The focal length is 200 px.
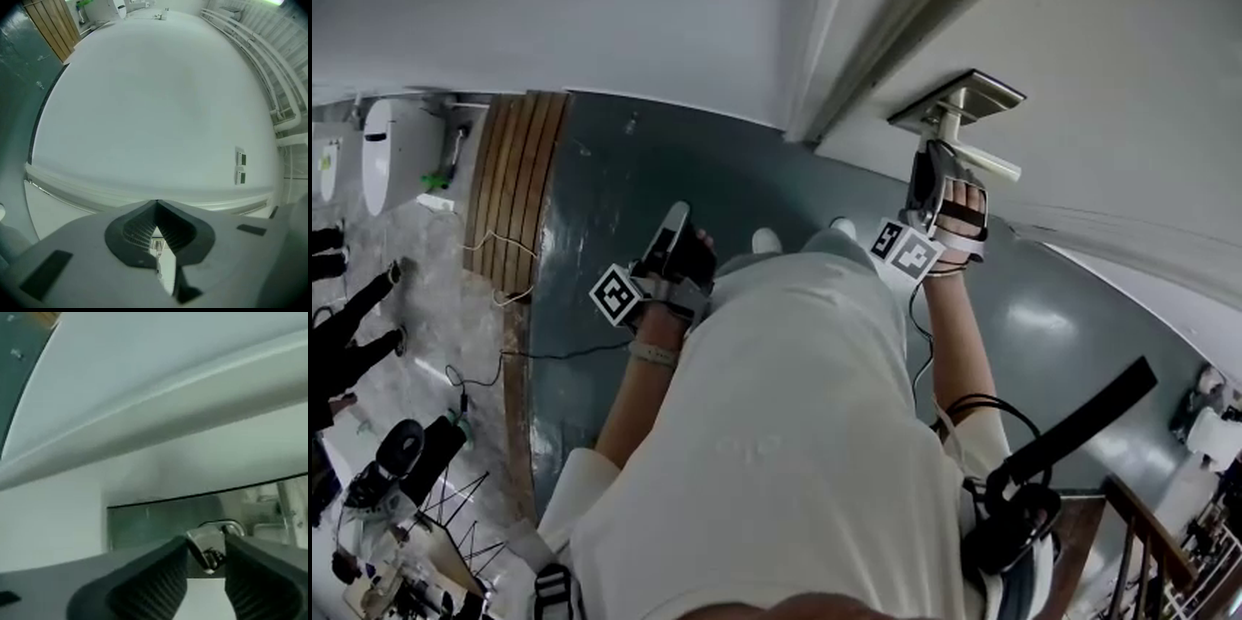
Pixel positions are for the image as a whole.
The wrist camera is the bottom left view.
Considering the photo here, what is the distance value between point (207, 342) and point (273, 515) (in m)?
0.282

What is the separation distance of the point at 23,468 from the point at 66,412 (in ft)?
0.718

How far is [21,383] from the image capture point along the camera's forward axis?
878 millimetres

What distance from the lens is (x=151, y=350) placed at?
35.4 cm

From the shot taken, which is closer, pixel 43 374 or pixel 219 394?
pixel 219 394

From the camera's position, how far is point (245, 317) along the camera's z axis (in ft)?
0.804

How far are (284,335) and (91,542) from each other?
37.7 centimetres

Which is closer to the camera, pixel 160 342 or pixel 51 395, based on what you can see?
pixel 160 342

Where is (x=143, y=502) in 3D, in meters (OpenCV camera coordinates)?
(-0.011, 0.038, 0.212)

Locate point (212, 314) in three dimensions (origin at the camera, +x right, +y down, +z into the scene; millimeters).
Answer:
(96, -282, 291)

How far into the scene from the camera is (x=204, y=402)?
229 mm

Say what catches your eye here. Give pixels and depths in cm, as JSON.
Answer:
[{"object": "lock plate", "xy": [154, 520], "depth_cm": 19.4}]

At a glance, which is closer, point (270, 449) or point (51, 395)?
point (270, 449)

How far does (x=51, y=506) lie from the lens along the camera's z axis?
32.5cm

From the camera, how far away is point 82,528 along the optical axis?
26.4 centimetres

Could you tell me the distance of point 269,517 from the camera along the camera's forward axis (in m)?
0.130

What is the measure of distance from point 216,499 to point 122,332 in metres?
0.503

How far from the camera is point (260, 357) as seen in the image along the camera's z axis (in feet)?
0.641
